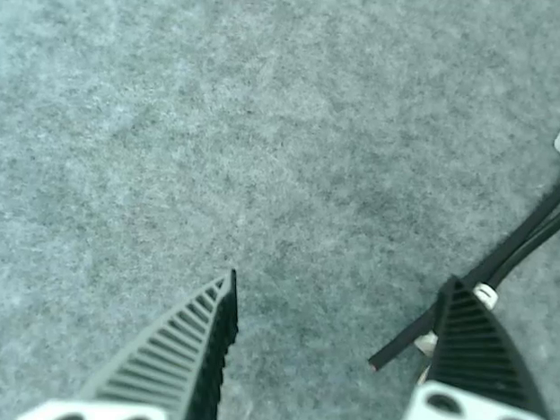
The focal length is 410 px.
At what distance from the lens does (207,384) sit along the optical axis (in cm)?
9.3

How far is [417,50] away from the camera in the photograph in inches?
6.92

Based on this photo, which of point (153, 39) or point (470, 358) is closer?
point (470, 358)

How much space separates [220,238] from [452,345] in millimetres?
92

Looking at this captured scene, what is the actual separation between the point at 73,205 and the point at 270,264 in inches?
3.10

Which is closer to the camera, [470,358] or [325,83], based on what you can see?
[470,358]

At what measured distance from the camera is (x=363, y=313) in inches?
6.30

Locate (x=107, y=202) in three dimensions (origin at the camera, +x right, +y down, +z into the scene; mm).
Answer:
(-66, -3, 156)

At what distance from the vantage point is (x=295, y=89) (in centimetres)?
17.1

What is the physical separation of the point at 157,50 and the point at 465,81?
0.429 feet

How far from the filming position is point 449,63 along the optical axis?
0.579 feet

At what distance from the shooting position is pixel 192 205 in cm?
15.9

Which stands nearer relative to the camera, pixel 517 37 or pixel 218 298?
pixel 218 298

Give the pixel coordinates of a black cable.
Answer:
(513, 258)

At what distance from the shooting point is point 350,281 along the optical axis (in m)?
0.161

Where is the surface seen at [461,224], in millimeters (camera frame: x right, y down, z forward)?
(74, 6, 168)

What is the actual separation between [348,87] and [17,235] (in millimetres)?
142

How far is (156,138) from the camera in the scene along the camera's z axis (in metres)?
0.163
